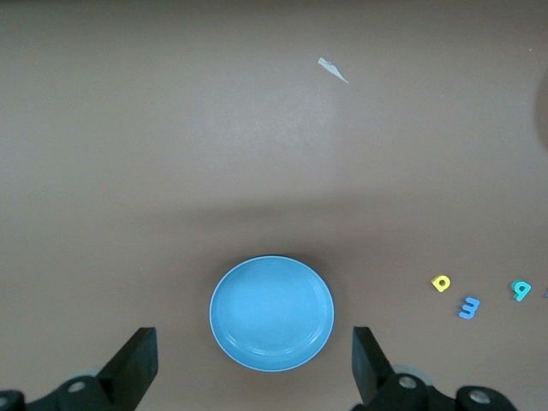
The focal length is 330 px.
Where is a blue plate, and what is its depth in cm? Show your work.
Location: (271, 307)
Edges: (210, 313), (333, 313)
Size in the image = 333 - 210 = 123 px
Physical size: about 19.7 cm
Depth = focal length * physical size / size in the image = 330 * 19.7 / 123 = 52.9 cm
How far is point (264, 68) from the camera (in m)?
0.49
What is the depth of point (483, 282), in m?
0.54
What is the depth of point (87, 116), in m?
0.50
